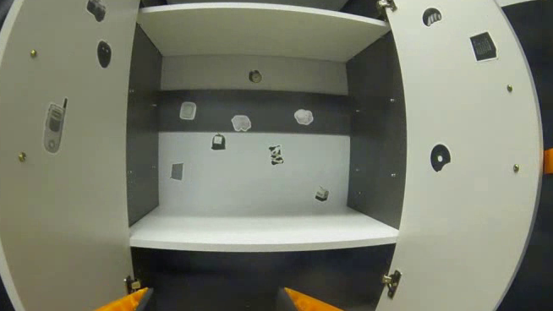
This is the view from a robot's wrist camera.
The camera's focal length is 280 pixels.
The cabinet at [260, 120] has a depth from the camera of 66.4 cm.
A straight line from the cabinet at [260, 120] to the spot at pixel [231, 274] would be 43.6 cm long.
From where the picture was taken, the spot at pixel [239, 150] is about 65.4 cm away.
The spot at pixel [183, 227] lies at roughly 45.1 cm from the camera.
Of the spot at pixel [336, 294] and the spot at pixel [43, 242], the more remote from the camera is the spot at pixel [336, 294].
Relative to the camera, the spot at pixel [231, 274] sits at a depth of 59.4 cm.
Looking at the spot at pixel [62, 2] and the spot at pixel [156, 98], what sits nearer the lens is the spot at pixel [62, 2].
